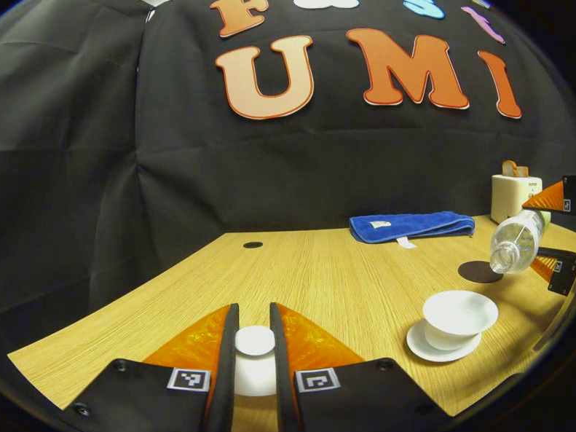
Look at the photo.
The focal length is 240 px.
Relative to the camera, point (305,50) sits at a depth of 21.1 inches.
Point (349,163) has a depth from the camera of 25.4 inches.
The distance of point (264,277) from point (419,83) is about 28.7 inches.
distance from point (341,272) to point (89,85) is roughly 33.7 inches
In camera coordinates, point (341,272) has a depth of 16.9 inches.
